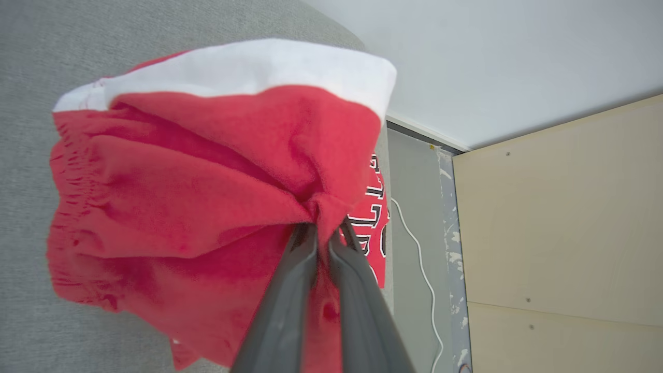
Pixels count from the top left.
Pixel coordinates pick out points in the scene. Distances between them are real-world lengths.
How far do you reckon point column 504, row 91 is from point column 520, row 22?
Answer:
Approximately 8.4 inches
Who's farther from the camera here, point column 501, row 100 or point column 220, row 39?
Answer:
Point column 501, row 100
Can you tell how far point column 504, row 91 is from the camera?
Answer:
Approximately 25.4 inches
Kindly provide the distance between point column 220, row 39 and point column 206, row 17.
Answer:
Approximately 0.9 inches
